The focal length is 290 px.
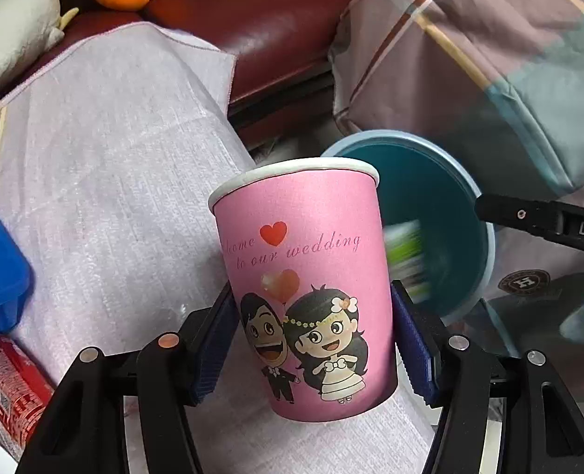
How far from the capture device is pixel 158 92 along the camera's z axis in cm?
23.1

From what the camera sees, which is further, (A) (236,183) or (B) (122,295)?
(B) (122,295)

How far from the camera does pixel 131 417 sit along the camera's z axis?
140 mm

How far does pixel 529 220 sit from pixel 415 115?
28.2 cm

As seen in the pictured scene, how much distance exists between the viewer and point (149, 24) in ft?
0.92

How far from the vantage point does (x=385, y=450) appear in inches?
5.84

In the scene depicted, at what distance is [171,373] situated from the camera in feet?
0.22

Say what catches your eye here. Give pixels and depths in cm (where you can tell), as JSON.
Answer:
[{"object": "red can", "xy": [9, 383]}, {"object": "cloth-covered table", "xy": [111, 174], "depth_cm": 19.5}, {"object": "dark red sofa", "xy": [251, 20], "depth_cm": 40.9}, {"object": "pink paper cup", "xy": [304, 285], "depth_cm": 8.4}]

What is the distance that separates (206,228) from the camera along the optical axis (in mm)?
191

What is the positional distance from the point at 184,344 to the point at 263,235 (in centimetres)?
4.2

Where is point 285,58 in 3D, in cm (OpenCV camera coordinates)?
(-1.7, -31.7, 43.8)

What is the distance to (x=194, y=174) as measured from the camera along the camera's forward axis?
204 millimetres

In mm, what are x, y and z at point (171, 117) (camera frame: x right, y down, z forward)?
(-109, -103, 221)

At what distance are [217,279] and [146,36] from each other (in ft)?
1.07

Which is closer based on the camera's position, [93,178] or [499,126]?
[93,178]

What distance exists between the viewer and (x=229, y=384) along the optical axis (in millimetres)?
158

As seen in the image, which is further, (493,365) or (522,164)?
(522,164)

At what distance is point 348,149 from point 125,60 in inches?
11.28
